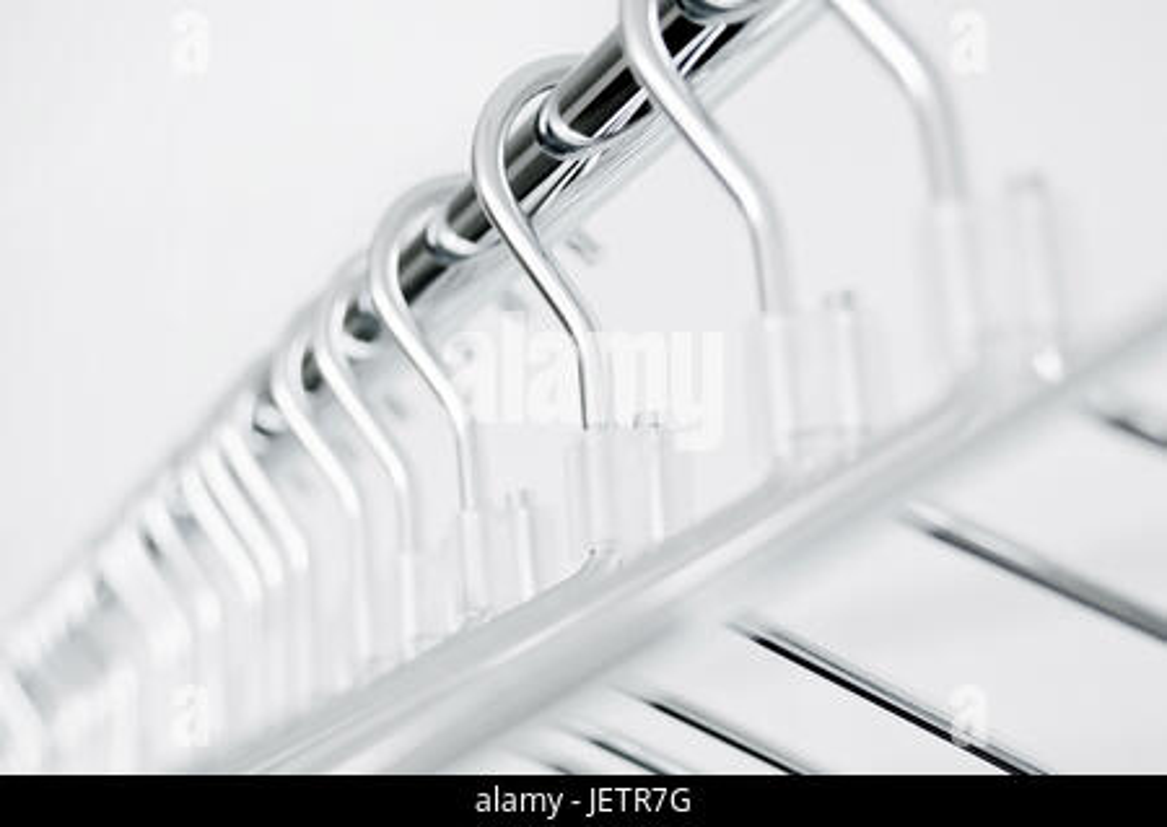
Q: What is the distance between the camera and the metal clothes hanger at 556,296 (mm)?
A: approximately 580 mm
